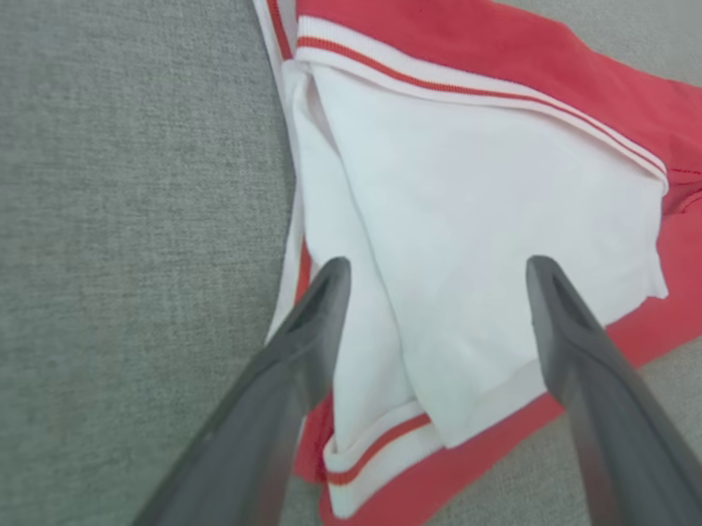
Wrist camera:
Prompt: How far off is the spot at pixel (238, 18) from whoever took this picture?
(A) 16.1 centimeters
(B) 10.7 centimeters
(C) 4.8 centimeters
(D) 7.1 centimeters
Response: A

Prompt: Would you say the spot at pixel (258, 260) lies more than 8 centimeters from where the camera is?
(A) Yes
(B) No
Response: A

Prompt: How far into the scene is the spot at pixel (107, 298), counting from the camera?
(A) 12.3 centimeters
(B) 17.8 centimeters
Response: A

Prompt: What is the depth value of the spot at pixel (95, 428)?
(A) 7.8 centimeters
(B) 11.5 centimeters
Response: B

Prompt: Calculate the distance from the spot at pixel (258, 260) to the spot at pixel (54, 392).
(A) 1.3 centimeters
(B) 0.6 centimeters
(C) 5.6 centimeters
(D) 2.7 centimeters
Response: C

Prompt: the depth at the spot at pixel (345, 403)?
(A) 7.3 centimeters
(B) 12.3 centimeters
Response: B

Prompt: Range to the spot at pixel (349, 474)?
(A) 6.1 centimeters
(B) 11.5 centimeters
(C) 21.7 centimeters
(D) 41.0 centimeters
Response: B

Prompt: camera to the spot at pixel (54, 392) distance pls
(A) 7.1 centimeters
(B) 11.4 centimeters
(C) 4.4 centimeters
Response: B

